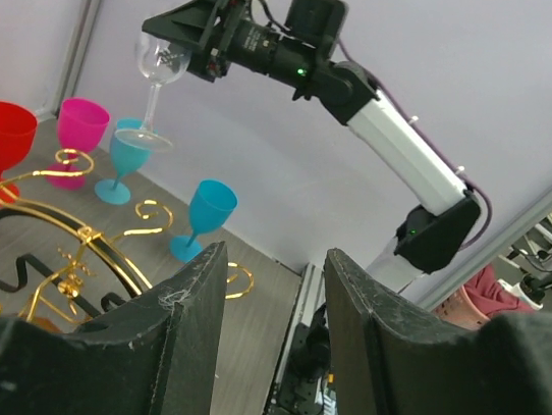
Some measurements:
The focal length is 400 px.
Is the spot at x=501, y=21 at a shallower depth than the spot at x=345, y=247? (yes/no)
Yes.
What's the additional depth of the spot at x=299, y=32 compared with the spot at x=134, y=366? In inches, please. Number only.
17.0
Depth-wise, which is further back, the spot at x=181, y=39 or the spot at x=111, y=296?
spot at x=181, y=39
